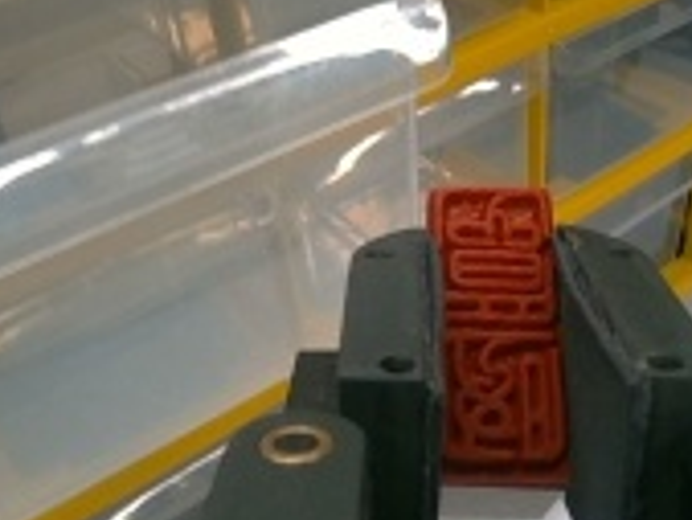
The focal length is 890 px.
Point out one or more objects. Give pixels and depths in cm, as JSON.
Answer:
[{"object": "drawer", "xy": [42, 210], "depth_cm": 13.2}]

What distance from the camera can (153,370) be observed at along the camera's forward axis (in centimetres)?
18.1

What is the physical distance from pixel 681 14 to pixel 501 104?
0.316 feet

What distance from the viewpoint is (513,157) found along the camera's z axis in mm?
356

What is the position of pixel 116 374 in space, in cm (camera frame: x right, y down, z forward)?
(-4.4, 2.2, 17.6)

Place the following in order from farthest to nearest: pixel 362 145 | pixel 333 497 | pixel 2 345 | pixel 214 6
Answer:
1. pixel 214 6
2. pixel 362 145
3. pixel 2 345
4. pixel 333 497

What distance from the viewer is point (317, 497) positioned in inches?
2.56

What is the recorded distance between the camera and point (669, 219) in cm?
46.0

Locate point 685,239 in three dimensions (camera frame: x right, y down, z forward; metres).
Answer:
(0.188, -0.011, 0.482)

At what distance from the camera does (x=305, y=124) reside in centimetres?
14.8

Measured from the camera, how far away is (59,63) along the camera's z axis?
0.201m

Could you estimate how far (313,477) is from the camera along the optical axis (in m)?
0.068

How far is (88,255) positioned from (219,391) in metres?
0.049

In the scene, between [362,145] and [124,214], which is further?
[362,145]

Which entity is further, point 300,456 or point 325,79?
point 325,79

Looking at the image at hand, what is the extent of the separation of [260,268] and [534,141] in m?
0.201

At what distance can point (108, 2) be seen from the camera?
200mm
